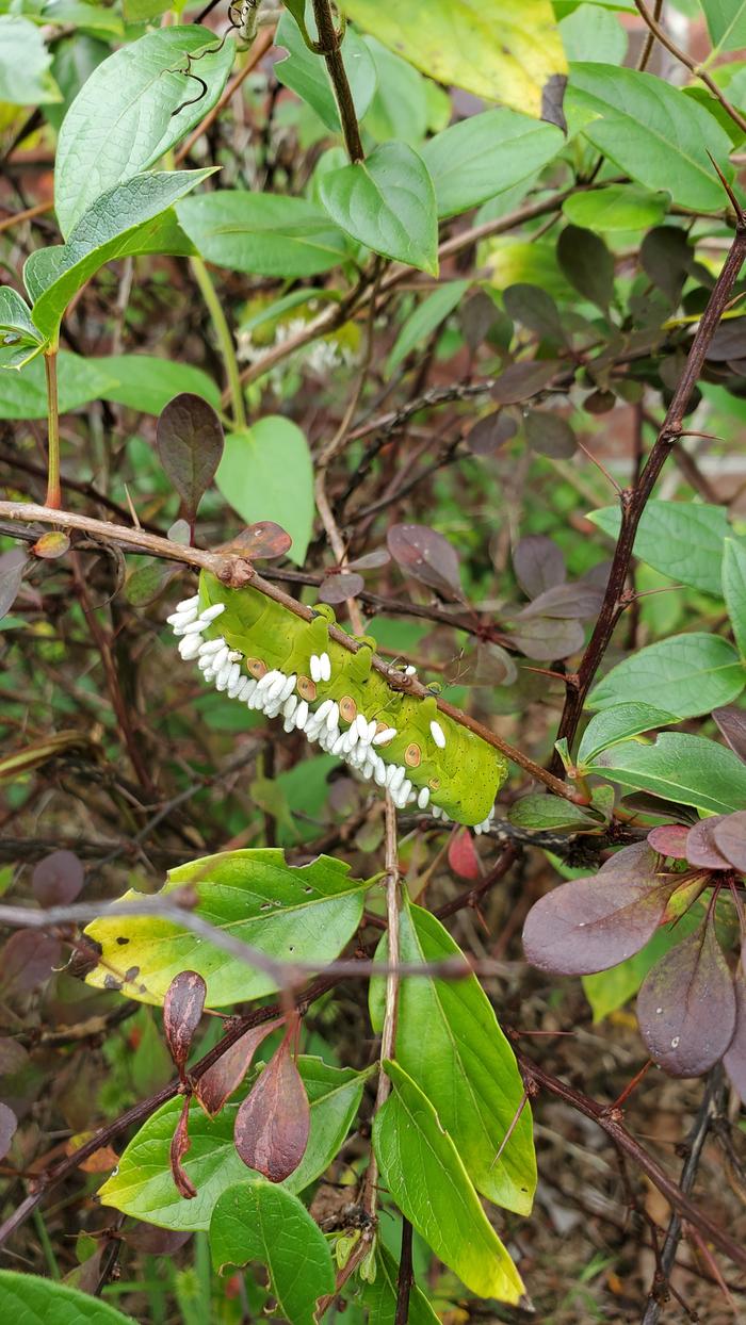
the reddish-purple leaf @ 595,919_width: 0.5 inches
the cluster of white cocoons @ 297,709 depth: 7.3 inches
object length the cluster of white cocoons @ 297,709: 2.1 inches
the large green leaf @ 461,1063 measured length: 1.8 inches
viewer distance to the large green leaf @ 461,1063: 7.4 inches
